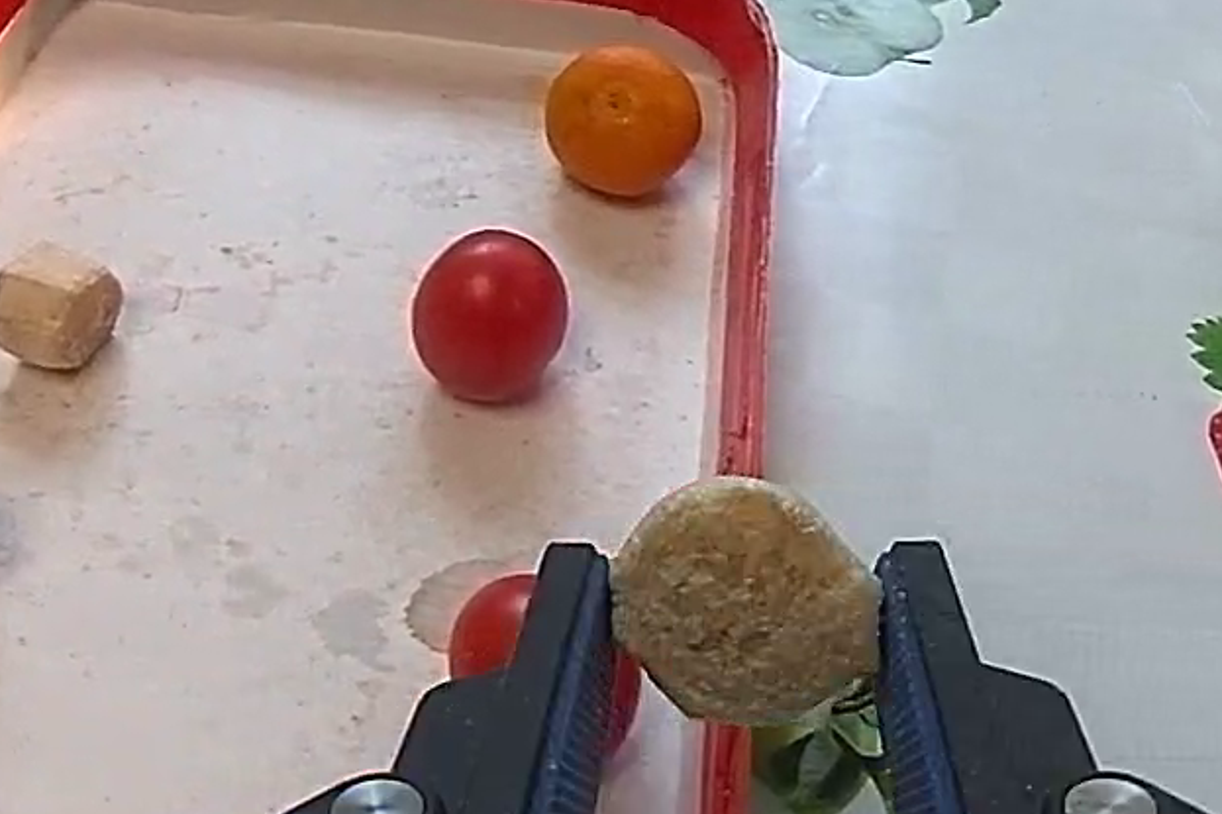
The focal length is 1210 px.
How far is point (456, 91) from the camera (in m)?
0.305
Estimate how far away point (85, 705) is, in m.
0.179
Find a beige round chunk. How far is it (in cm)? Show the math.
Location: (750, 612)
Endpoints: (656, 505), (826, 700)
Size in the image = √((826 - 656)² + (700 - 505)²) = 259 px
Physical size ≈ 2.6 cm
Depth = focal length × physical size / size in the image = 1210 × 2.6 / 259 = 12.1 cm
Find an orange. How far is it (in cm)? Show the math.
Location: (618, 108)
Endpoints: (546, 121), (701, 121)
Size in the image = 701 - 546 = 155 px
Physical size ≈ 3.5 cm
Depth = focal length × physical size / size in the image = 1210 × 3.5 / 155 = 27.3 cm
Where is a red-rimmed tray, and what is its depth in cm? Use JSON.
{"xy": [236, 91], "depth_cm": 29.1}
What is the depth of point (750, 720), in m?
0.116
